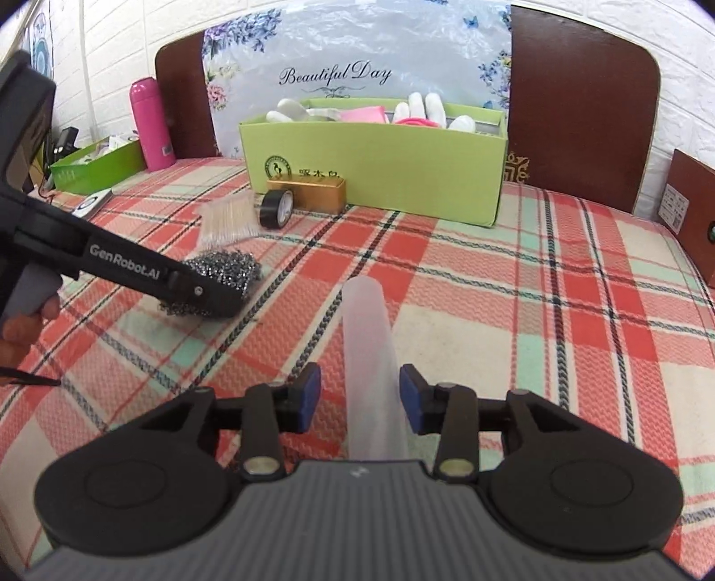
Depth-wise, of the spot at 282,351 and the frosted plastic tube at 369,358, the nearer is the frosted plastic tube at 369,358.
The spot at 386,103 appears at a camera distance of 0.390m.
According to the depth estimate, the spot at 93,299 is 0.237m from the camera.
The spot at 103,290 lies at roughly 0.248m from the camera.
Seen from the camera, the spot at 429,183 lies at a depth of 0.285m.
